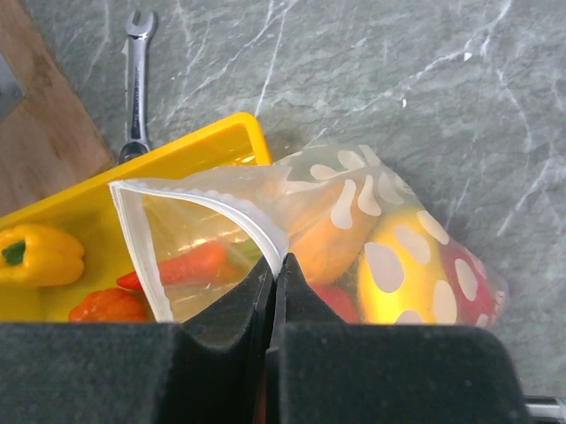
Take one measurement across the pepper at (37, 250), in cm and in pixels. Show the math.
Real size ≈ 6.6 cm
Edges: (37, 224), (37, 286)
Apparent size = 286 - 224 = 62 px
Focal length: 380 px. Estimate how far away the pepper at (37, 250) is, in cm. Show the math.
Depth = focal length * real size / apparent size = 380 * 6.6 / 62 = 40.5 cm
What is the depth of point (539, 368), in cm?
32.5
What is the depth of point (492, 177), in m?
0.355
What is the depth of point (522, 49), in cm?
36.2
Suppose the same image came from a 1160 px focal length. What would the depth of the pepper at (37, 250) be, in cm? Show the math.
Depth = focal length * real size / apparent size = 1160 * 6.6 / 62 = 123.5 cm
